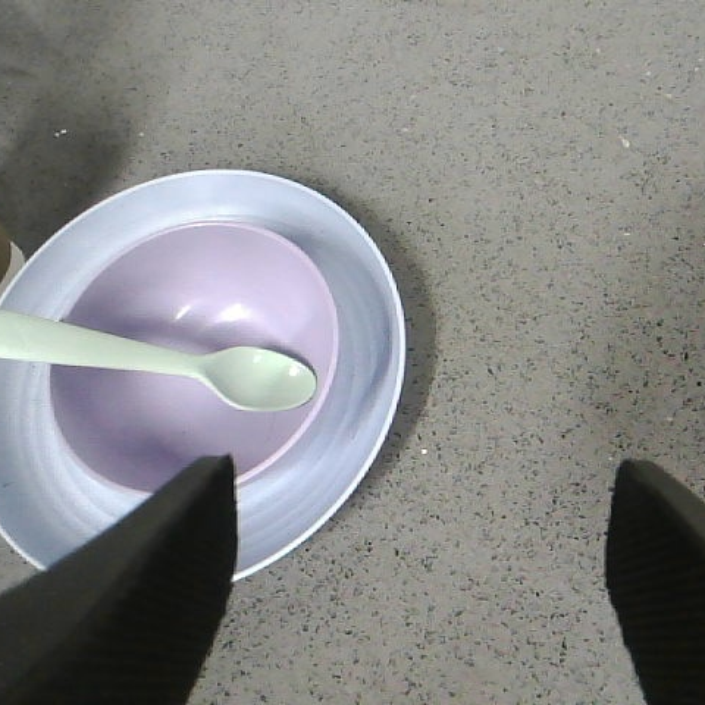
Centering the tool tip on the bowl at (49, 505) calls for a sideways translation of 18 cm to the left.
